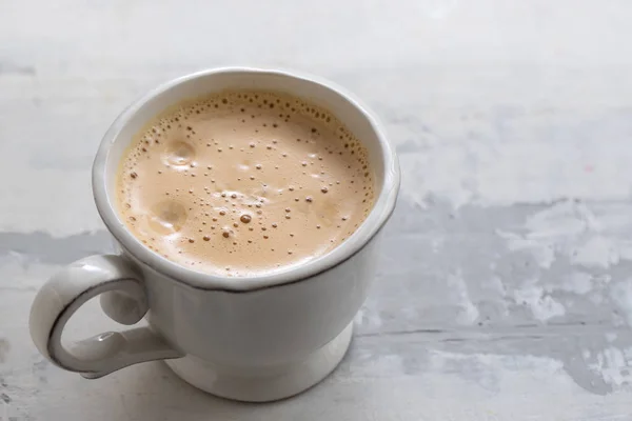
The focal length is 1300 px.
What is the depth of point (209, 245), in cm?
40.1
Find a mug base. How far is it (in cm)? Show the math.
Pixel: (263, 377)
Opposite edges: (185, 381), (339, 362)
Apparent size = √((339 − 185)² + (381 − 362)²) = 155 px
True size ≈ 5.1 cm
Depth = focal length × true size ÷ apparent size = 1300 × 5.1 ÷ 155 = 42.8 cm
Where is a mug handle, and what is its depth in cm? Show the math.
Pixel: (112, 304)
Opposite edges: (39, 291), (182, 356)
Apparent size = √((182 − 39)² + (356 − 291)²) = 157 px
True size ≈ 4.6 cm
Depth = focal length × true size ÷ apparent size = 1300 × 4.6 ÷ 157 = 38.1 cm
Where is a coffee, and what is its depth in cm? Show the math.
Pixel: (243, 183)
Opposite edges: (119, 187), (372, 177)
Apparent size = √((372 − 119)² + (187 − 177)²) = 253 px
True size ≈ 8.1 cm
Depth = focal length × true size ÷ apparent size = 1300 × 8.1 ÷ 253 = 41.6 cm
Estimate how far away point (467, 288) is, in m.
0.462
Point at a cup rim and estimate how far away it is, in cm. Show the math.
Pixel: (258, 279)
Opposite edges: (96, 199), (397, 193)
Apparent size = √((397 − 96)² + (199 − 193)²) = 301 px
True size ≈ 8.8 cm
Depth = focal length × true size ÷ apparent size = 1300 × 8.8 ÷ 301 = 38.0 cm
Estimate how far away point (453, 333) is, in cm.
44.9
